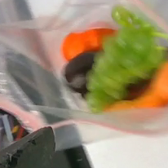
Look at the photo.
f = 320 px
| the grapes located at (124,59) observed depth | 30.9 cm |
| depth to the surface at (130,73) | 31.1 cm |
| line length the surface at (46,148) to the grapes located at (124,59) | 18.2 cm |
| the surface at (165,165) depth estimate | 38.7 cm |
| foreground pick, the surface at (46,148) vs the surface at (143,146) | The surface at (46,148) |
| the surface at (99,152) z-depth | 47.8 cm |
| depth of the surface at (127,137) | 44.3 cm |
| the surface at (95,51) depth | 40.3 cm |
